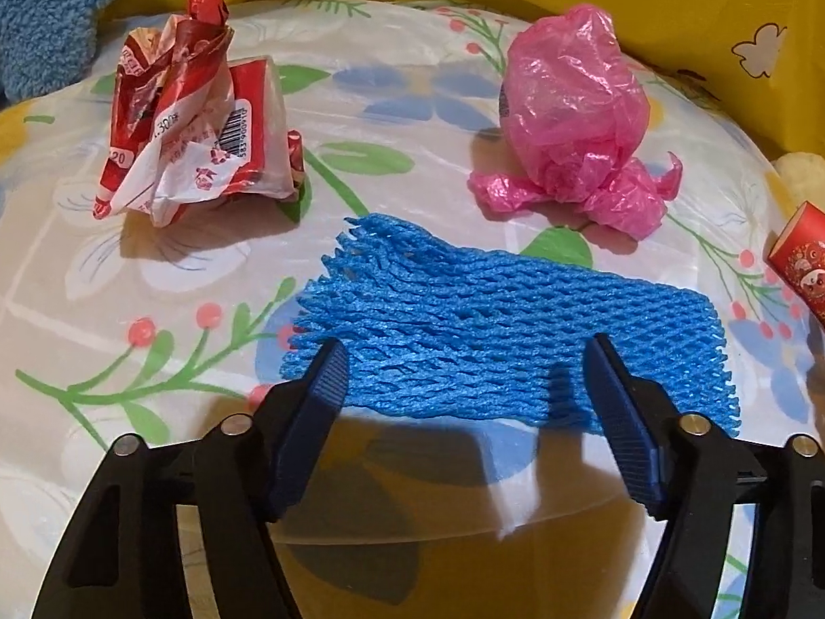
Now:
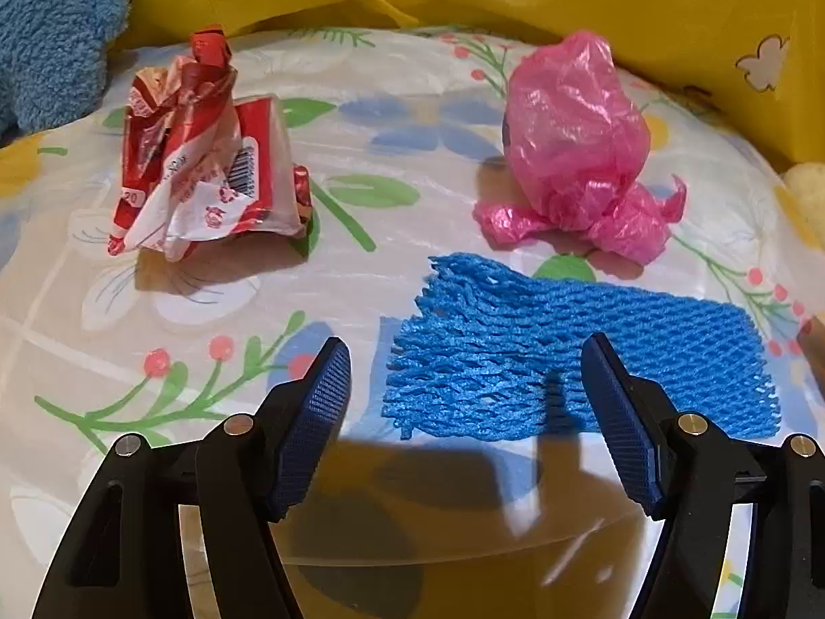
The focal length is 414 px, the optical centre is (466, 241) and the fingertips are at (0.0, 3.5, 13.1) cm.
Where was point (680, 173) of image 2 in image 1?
[675, 151]
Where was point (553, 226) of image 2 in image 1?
[549, 197]
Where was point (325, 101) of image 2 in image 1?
[319, 69]
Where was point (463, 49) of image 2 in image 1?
[458, 22]
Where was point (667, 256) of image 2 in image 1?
[662, 233]
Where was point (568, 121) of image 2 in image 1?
[569, 90]
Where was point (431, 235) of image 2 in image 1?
[425, 203]
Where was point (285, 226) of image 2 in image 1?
[278, 188]
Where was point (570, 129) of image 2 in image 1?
[570, 98]
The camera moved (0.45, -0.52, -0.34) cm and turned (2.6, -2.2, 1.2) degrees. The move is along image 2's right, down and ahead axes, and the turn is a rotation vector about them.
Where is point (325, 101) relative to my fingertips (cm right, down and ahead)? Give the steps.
Same point in image 1: (319, 69)
Lens distortion: too large to triangulate
Depth by eye: about 23.2 cm
Right of the camera: about -8.6 cm
Down from the camera: about -8.5 cm
From the fingertips = (right, down, depth) - fingertips = (-8.6, -8.5, 23.2) - (0.0, 3.5, 13.1) = (-8.6, -12.0, 10.1) cm
Between the fingers? no
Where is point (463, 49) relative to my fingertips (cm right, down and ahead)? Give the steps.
Same point in image 1: (458, 22)
Lens distortion: too large to triangulate
Depth by eye: about 28.6 cm
Right of the camera: about -0.2 cm
Down from the camera: about -14.3 cm
From the fingertips = (right, down, depth) - fingertips = (-0.2, -14.3, 28.6) - (0.0, 3.5, 13.1) = (-0.2, -17.8, 15.5) cm
Between the fingers? no
